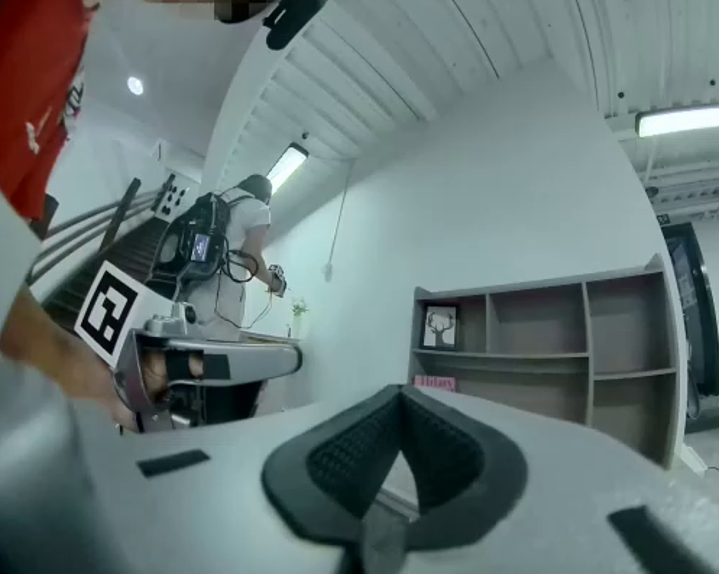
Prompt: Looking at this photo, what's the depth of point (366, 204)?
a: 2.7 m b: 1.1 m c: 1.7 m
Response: c

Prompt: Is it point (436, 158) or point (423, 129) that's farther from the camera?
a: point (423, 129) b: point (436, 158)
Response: a

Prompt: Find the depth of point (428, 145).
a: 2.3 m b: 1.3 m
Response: b

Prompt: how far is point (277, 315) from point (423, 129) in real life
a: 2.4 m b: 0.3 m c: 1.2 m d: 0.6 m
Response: a

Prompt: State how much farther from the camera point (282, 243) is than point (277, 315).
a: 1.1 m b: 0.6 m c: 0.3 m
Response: b

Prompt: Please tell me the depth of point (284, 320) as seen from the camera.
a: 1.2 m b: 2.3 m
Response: b

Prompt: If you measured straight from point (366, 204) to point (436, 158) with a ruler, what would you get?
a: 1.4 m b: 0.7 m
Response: b

